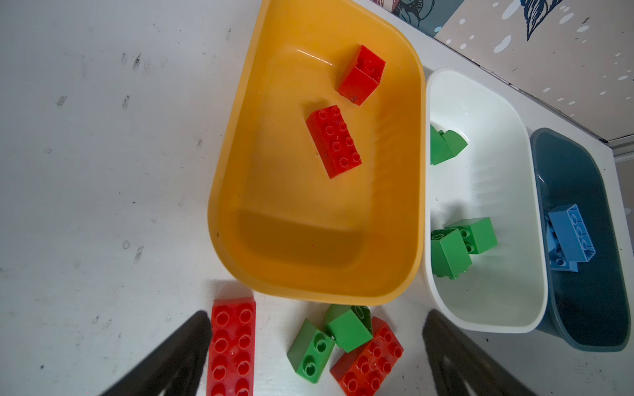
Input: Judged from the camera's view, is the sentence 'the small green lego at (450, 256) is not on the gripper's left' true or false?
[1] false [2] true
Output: [2]
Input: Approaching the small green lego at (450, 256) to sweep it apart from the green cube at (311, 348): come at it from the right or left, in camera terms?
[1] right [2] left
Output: [2]
